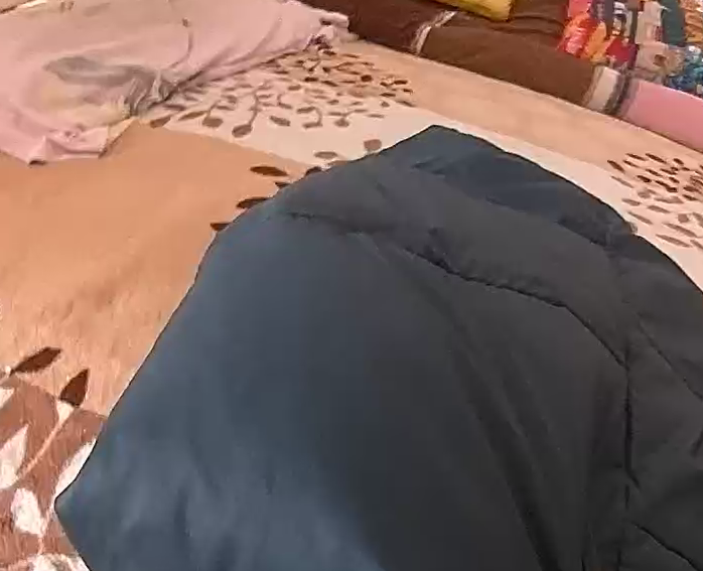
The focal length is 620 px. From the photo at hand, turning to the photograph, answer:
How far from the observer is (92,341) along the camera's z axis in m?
0.301

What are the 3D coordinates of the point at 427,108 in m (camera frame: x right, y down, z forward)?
(0.081, -0.212, 0.714)

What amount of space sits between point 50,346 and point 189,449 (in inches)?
9.30

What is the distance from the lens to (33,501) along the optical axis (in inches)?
8.77

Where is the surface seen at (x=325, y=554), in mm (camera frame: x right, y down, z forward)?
(-5, 36, 79)

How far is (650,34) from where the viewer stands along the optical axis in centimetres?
94.1

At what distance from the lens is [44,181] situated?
437 millimetres

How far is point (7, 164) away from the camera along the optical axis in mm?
455

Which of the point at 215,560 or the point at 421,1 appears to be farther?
the point at 421,1

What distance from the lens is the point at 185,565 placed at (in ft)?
0.286

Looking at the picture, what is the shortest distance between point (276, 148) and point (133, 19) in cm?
30.4

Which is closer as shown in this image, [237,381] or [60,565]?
[237,381]

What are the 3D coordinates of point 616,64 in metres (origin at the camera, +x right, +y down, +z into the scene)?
(0.421, -0.391, 0.933)

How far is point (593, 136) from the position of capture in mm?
765

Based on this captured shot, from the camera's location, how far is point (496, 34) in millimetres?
947

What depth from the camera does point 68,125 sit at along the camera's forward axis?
0.484 metres

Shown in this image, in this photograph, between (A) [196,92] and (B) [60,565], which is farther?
(A) [196,92]

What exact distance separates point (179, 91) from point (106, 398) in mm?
454

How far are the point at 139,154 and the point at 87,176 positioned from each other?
0.181 feet

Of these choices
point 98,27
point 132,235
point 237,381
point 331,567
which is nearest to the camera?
point 331,567

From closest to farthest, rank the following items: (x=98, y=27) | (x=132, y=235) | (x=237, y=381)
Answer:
(x=237, y=381) < (x=132, y=235) < (x=98, y=27)

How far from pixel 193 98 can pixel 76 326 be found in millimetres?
378

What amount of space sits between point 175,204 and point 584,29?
33.06 inches
